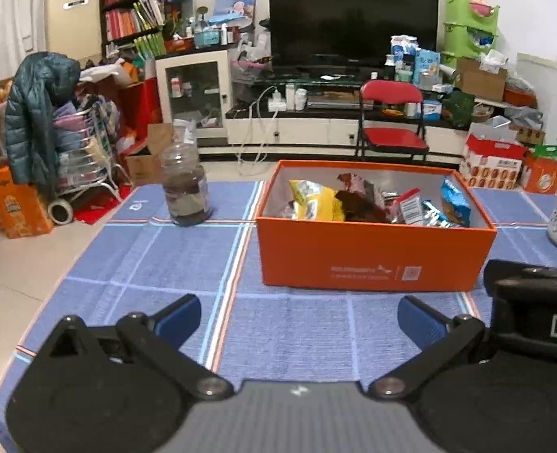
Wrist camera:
Where along the depth axis is point (541, 191), counting from the camera in m? Reply in plain English. -> It's 1.30 m away.
Please report the distance between the lens and point (79, 180). Use m. Reply in plain English. -> Point (79, 180) sits about 1.25 m away.
I want to know how far point (239, 128) is from the camera. Use m. Reply in plain English. -> I'd estimate 1.63 m.
Tell me how far into the scene point (339, 254) sits, measured from the camera. Use m. Reply in plain English. -> Roughly 0.34 m.
Tell me by how much point (332, 104) is farther from the camera than point (464, 324). Use m. Reply in plain English. -> Approximately 1.44 m.
